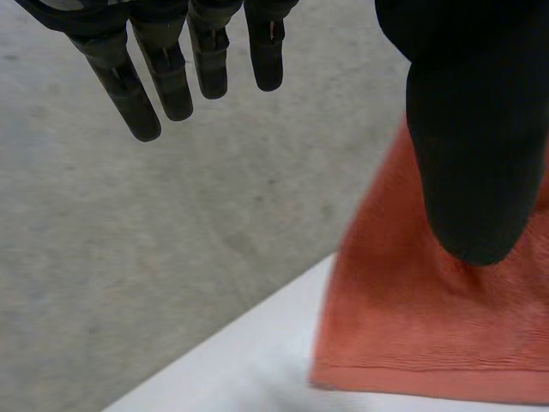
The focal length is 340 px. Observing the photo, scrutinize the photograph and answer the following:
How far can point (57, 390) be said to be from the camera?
0.436 m

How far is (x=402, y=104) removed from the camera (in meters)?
0.750

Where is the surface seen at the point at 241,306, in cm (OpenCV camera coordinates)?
(-5.5, 15.9, 54.6)

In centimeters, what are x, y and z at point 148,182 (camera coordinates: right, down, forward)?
(-19.4, -4.1, 51.6)

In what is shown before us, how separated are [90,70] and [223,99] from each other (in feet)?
0.674

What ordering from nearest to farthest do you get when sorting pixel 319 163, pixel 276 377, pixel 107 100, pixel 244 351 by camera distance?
1. pixel 276 377
2. pixel 244 351
3. pixel 107 100
4. pixel 319 163

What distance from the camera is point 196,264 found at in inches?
20.74

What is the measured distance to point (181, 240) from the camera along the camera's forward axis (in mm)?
523

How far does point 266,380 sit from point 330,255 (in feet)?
1.118

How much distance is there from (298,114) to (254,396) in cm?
48.9

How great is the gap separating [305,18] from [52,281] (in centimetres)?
64.3

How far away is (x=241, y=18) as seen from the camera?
24.30 inches

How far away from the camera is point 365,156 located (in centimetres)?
68.8

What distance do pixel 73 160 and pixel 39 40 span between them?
0.596 feet

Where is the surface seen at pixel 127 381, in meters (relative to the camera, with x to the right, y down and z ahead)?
(-0.207, 0.242, 0.468)

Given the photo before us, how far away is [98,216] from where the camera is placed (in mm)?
482

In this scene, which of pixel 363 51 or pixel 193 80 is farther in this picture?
pixel 363 51

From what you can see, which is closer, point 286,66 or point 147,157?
point 147,157

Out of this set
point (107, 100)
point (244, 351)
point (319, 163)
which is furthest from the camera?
point (319, 163)

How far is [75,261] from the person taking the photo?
463mm

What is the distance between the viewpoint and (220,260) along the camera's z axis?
0.543m

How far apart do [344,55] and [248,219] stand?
0.411m

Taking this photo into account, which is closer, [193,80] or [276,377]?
[276,377]
